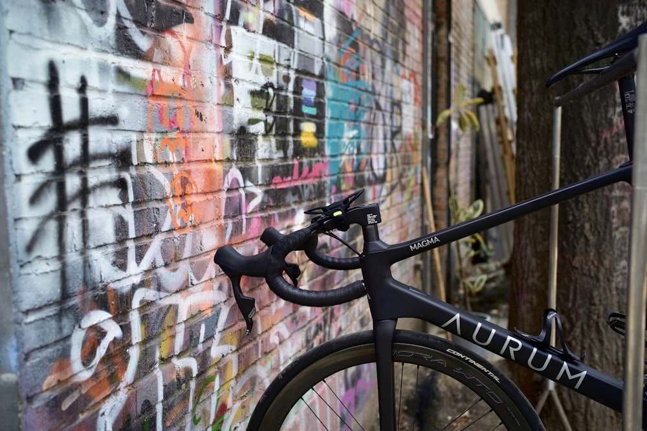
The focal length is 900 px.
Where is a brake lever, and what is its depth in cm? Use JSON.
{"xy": [237, 273], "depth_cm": 168.6}
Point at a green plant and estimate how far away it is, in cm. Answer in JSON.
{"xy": [474, 207], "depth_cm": 403.1}
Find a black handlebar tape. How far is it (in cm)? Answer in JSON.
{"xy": [296, 291], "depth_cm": 162.4}
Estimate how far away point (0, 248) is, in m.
1.305
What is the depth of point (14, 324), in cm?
131.7
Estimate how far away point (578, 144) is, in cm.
241.4
